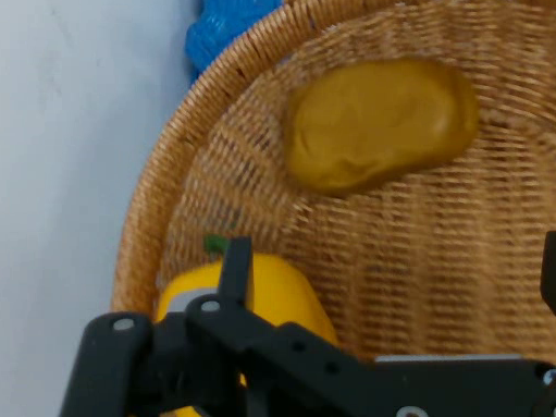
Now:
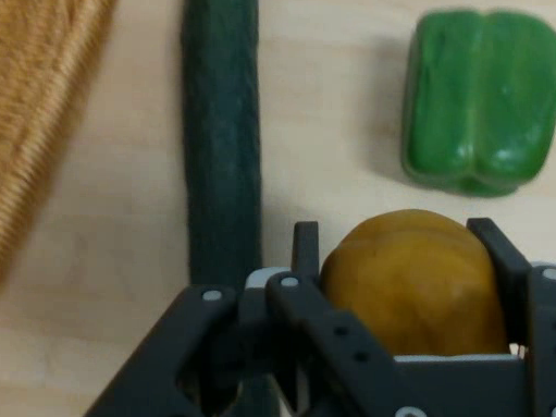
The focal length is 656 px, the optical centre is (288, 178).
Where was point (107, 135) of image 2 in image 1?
out of view
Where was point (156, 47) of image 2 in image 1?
out of view
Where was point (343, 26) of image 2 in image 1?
out of view
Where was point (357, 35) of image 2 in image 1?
out of view
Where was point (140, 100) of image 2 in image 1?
out of view
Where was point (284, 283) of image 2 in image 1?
on the gripper
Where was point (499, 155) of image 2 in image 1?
out of view
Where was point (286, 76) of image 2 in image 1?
out of view
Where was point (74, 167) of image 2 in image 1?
out of view
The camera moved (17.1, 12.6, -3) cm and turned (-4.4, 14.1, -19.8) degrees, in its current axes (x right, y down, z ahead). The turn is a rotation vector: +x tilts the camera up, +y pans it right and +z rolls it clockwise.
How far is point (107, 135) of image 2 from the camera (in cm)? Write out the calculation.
In image 1: out of view, so can't triangulate
Depth by eye ≈ 31.8 cm
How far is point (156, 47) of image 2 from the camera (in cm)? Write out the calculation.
In image 1: out of view, so can't triangulate
Depth by eye ≈ 33.0 cm
